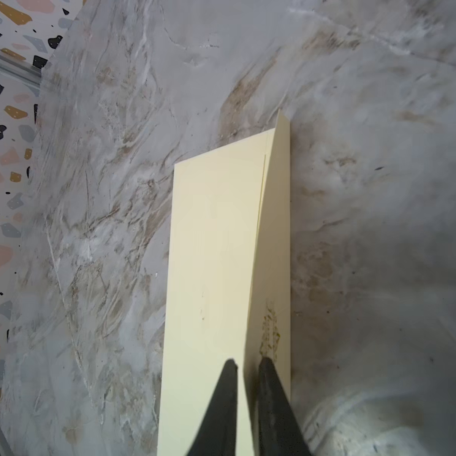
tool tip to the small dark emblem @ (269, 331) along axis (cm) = 1.8
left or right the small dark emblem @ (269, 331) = right
